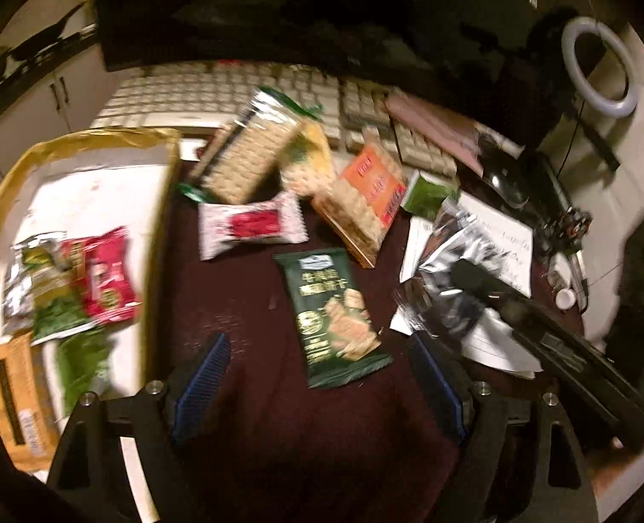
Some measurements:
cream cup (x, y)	Not in view
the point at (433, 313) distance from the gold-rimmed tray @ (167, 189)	19.7 centimeters
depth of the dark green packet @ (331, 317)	16.0 centimeters
